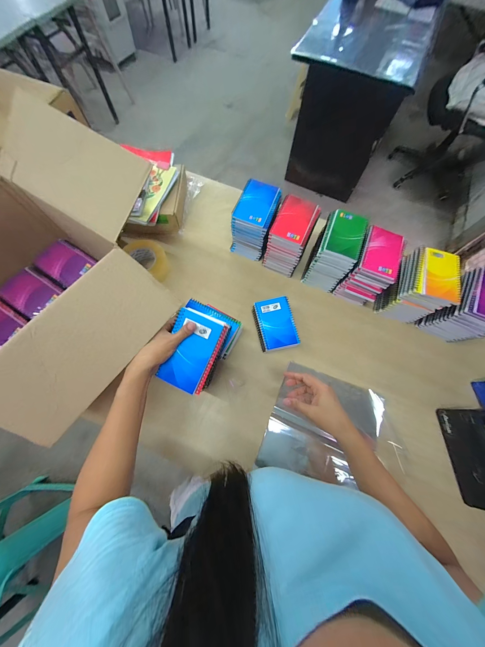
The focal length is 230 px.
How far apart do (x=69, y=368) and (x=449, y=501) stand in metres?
0.865

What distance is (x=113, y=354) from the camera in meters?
0.376

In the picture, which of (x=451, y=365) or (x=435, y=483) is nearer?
(x=435, y=483)

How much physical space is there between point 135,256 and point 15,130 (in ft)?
1.085

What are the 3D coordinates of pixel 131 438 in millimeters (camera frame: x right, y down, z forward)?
(-168, 175, 348)

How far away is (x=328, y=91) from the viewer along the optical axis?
164.9 cm

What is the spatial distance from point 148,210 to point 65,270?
10.98 inches

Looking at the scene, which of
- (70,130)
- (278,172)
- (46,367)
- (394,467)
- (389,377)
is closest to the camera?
(46,367)

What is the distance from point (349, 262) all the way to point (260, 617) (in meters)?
0.586

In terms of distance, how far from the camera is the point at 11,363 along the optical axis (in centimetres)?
32.1

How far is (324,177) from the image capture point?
2.165 metres

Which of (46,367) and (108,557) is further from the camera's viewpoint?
(46,367)

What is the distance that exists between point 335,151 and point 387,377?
210.0cm

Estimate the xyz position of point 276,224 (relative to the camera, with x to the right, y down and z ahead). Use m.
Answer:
(0.084, -0.246, 0.567)

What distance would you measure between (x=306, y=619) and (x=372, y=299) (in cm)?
63.0

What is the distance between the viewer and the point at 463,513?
0.533 metres

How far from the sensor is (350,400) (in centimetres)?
59.3

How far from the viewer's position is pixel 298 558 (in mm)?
181

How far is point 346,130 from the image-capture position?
5.872 ft

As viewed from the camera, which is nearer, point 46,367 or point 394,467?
point 46,367

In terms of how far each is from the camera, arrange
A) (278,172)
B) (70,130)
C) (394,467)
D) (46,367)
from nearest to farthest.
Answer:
(46,367) → (70,130) → (394,467) → (278,172)

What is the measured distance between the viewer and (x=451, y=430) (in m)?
0.563

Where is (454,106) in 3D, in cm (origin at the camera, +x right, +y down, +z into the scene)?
(164.7, -168.6, 178.1)
